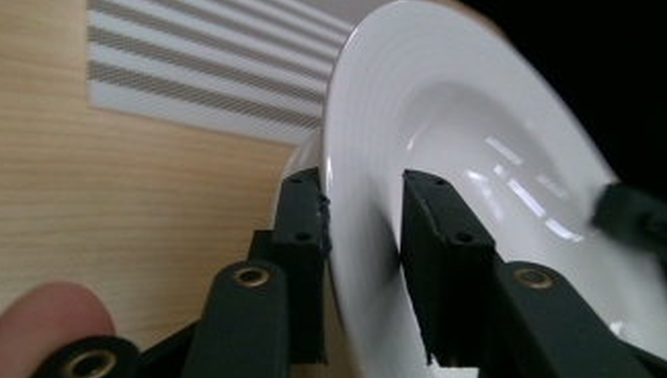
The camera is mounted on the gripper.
Please tell me whether point (101, 241) or point (60, 52) is farther from the camera.
Point (60, 52)

Which one's further back, point (563, 118) or point (191, 200)?
Point (563, 118)

I'd like the distance from the camera to point (46, 25).
About 173 mm

What's the range from the camera to point (335, 165)?
About 94 mm

I want to know how far point (477, 196) is from the camera.
About 195 mm

Calculate the distance from point (60, 52) to point (101, 241).
About 84 mm

